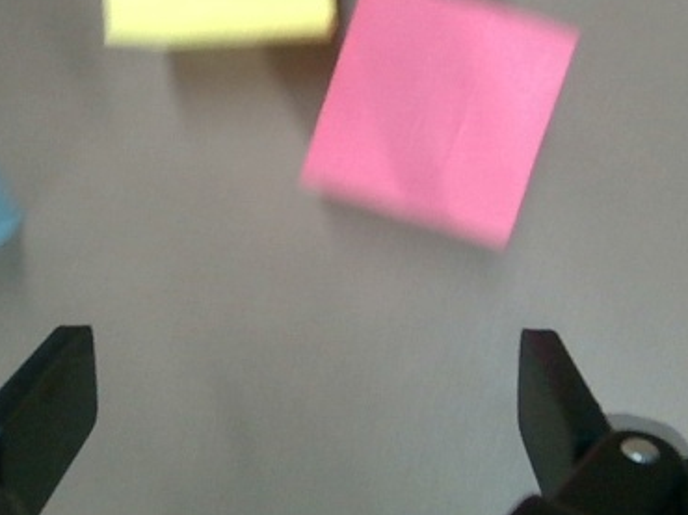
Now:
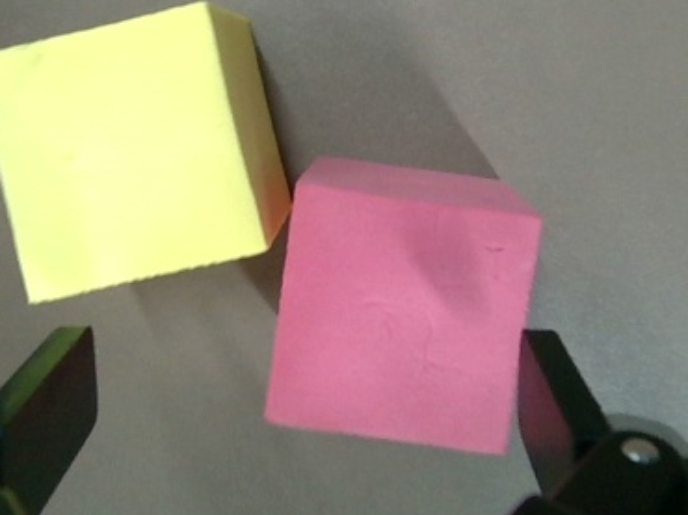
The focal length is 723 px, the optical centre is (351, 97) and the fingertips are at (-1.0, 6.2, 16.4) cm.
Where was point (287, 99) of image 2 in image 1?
out of view
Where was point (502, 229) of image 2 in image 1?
[537, 48]
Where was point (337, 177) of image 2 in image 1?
out of view
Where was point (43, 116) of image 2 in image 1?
out of view
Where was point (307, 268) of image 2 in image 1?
[363, 50]
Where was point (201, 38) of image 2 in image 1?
out of view
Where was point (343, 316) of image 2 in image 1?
[386, 98]
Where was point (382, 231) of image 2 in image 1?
[432, 32]
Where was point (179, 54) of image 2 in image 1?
out of view
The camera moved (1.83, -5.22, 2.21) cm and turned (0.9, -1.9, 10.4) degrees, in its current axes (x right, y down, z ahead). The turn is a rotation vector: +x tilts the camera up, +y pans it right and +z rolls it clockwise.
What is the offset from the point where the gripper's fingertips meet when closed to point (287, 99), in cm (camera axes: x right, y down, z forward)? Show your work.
In image 1: out of view, so can't triangulate
Estimated depth ≈ 23.1 cm
Right of the camera = (x − centre x) × depth / focal length = (287 − 351) × 23.1 / 723 = -2.0 cm
Down from the camera = (y − centre y) × depth / focal length = (99 − 97) × 23.1 / 723 = 0.1 cm
Offset = (right, down, depth) − fingertips = (-2.0, 0.1, 23.1) − (-1.0, 6.2, 16.4) = (-1.0, -6.1, 6.7) cm
Between the fingers? no
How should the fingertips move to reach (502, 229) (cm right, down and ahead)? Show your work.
In image 1: (537, 48)
Lens distortion: small
With the camera's turn undone = (537, 48) rotated by (-0.9, 1.9, -10.4) degrees = (551, 24)
Shift in y = 24 − 229 = -205 px
Pixels from centre = 24 − 97 = -73 px
Depth = (focal length × move down − pixels from centre × move ahead) / shift = (723 × (-5.22) − (-73) × 2.21) / (-205) = (-3774.06 − (-161.33)) / (-205) = -3612.73 / (-205) = 17.6 cm
Right of the camera = (x − centre x) × depth / focal length = (502 − 351) × 17.6 / 723 = 3.7 cm
Down from the camera = (y − centre y) × depth / focal length = (229 − 97) × 17.6 / 723 = 3.2 cm
Offset = (right, down, depth) − fingertips = (3.7, 3.2, 17.6) − (-1.0, 6.2, 16.4) = (4.7, -3.0, 1.2) cm
Between the fingers? no
